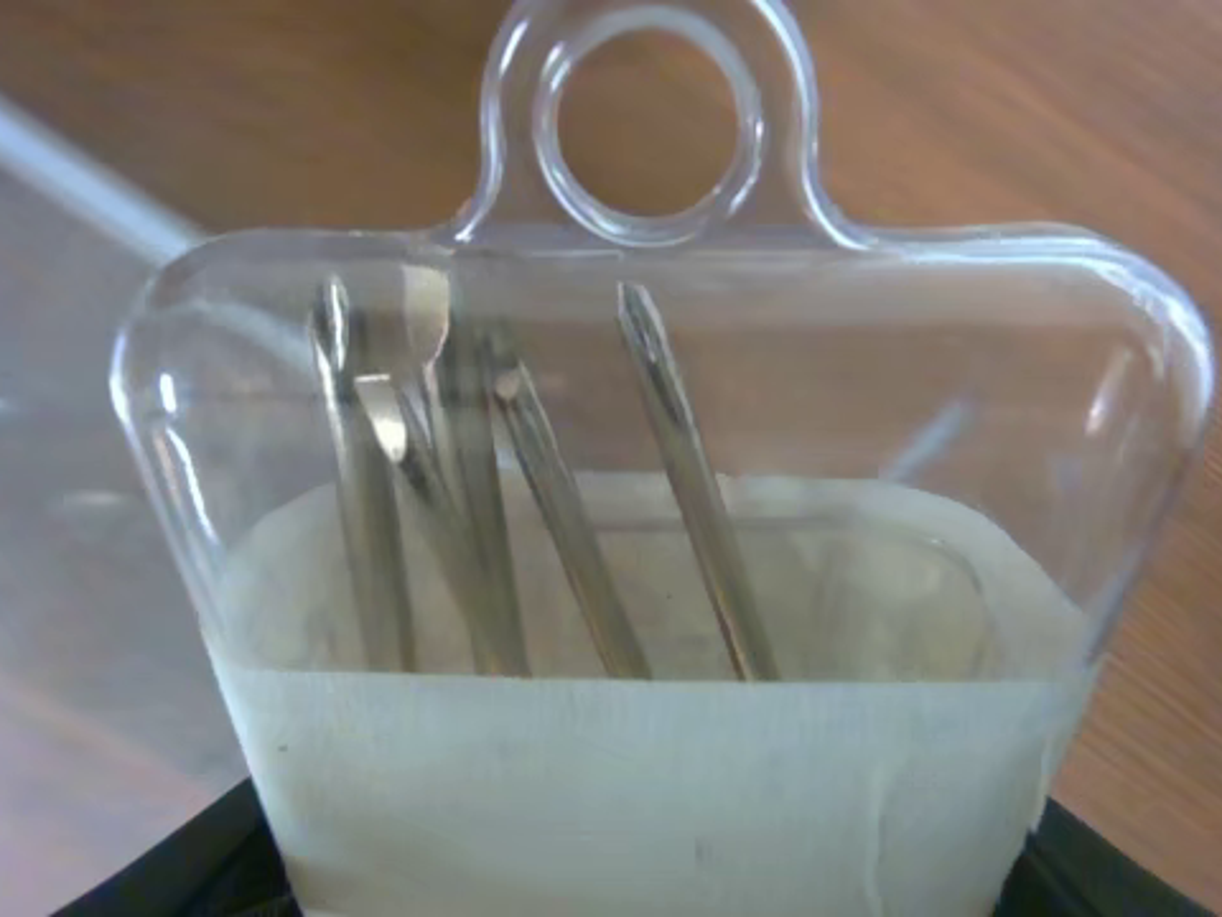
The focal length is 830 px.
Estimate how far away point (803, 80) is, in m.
0.260
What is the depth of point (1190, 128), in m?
0.270
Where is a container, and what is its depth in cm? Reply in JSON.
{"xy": [948, 378], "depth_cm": 27.6}
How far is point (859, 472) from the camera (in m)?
0.279
